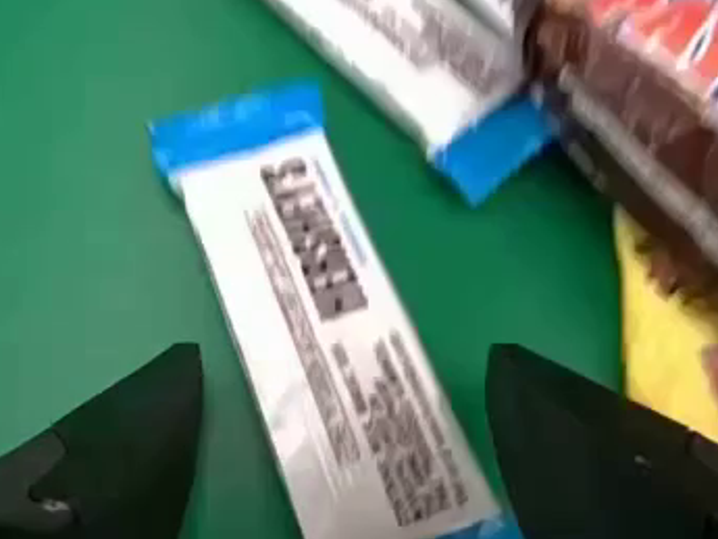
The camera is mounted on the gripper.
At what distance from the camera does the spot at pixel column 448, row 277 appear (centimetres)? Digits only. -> 12.9
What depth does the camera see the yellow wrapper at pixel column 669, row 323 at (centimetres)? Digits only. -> 12.5
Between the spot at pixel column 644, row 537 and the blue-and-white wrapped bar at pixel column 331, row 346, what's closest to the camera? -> spot at pixel column 644, row 537
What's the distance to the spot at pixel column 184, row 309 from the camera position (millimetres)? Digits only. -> 117
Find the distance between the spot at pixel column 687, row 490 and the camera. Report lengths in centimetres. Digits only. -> 6.6
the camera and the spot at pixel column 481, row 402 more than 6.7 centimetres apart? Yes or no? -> Yes
